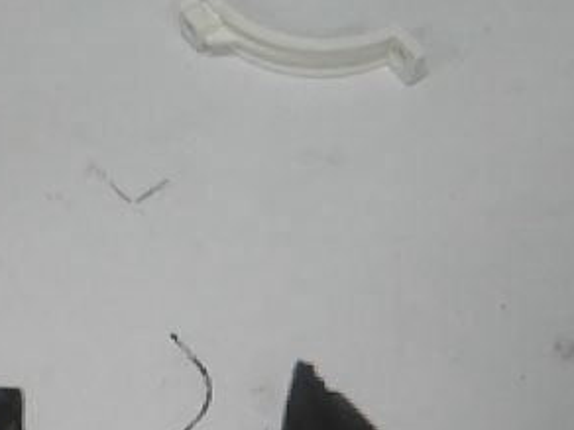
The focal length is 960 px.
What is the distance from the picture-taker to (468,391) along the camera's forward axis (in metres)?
0.370

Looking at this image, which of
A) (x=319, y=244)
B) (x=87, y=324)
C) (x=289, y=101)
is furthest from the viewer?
(x=289, y=101)

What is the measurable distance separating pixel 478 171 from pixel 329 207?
0.065 m

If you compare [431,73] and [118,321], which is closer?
[118,321]

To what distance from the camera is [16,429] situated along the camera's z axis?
108mm

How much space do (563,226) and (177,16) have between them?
7.55 inches

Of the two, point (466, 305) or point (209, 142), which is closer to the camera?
point (466, 305)

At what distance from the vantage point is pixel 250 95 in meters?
0.427

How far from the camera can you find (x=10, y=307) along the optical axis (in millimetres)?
371

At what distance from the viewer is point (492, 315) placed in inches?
15.18

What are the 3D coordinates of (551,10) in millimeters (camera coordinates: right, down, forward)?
(118, -93, 461)

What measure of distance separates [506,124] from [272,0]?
0.120 m

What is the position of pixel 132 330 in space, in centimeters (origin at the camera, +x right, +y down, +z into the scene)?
(-6.0, 4.5, 37.1)

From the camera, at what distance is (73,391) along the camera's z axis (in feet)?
1.172

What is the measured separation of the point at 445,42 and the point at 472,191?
0.077 m

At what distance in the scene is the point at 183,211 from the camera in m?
0.398

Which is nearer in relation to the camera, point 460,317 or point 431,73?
point 460,317

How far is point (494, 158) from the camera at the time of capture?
1.379 ft

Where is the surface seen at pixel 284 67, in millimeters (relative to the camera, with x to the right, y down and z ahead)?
(-2, -65, 433)

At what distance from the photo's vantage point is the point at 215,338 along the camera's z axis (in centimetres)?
37.2

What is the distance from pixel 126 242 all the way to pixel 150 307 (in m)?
0.031

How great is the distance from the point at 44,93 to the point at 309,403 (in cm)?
33.4

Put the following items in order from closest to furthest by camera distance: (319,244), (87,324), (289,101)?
(87,324), (319,244), (289,101)
